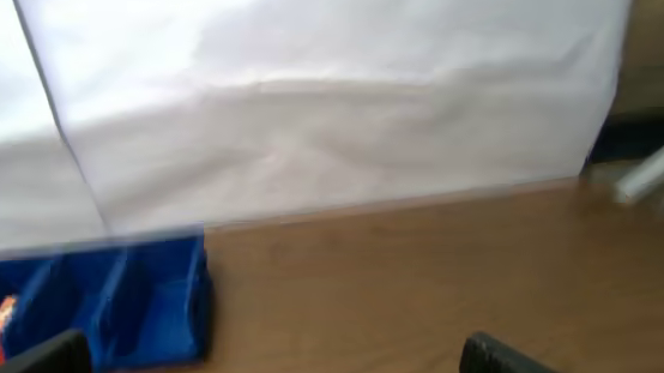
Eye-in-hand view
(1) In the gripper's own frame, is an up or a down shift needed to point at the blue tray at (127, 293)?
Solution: down
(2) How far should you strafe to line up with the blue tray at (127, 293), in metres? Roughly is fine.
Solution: 0.19 metres left
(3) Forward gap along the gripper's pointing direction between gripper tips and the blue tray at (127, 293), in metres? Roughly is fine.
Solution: 0.29 metres
